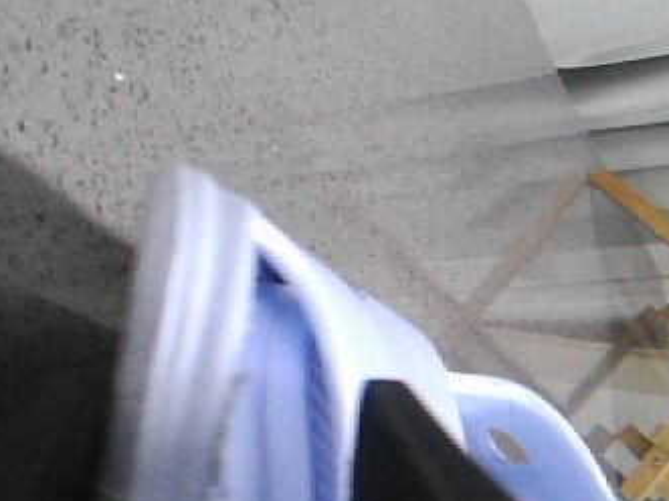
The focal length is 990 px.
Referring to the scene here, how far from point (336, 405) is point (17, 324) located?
0.109 m

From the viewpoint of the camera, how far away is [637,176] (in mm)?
1130

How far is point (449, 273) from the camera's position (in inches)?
20.13

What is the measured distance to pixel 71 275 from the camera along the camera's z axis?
0.230 meters

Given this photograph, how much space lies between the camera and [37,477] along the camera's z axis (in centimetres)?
8.9

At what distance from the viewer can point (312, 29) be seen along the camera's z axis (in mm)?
378

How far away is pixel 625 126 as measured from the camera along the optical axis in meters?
1.026

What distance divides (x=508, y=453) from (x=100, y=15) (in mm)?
147

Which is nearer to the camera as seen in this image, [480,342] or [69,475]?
[69,475]

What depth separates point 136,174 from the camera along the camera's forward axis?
0.258 meters

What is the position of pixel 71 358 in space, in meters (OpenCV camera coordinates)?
(-0.060, 0.025, 0.227)

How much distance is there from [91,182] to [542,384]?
18.99 inches

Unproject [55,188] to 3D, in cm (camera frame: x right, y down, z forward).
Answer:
(-6.5, -1.4, 22.7)

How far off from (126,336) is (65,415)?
0.034 feet

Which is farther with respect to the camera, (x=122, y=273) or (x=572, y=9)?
(x=572, y=9)

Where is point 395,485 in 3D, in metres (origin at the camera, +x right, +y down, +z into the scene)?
(0.006, 0.024, 0.106)

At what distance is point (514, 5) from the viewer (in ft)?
2.397

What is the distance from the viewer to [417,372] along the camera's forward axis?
170mm

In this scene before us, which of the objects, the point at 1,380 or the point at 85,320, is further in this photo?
the point at 85,320

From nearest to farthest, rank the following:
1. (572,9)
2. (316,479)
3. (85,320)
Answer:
(316,479)
(85,320)
(572,9)

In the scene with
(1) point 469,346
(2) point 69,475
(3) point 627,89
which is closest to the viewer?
(2) point 69,475

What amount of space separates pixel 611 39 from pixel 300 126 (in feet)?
1.761

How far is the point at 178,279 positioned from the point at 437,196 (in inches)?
16.13
